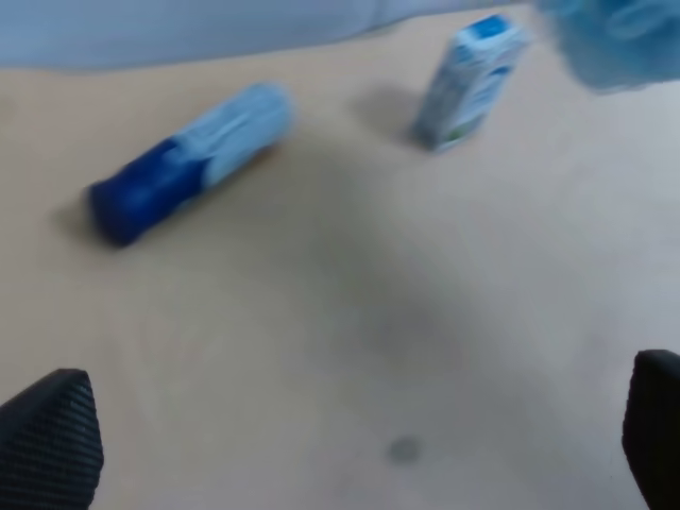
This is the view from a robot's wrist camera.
- Determine the lateral and vertical displacement of the end effector required to align it with the milk carton near (482, 53) in the gripper frame. Answer in millimeters.
- Roughly 111 mm right and 15 mm up.
- Distance of the milk carton near (482, 53) from the lens? Answer in millimeters.
- Looks like 511 mm.
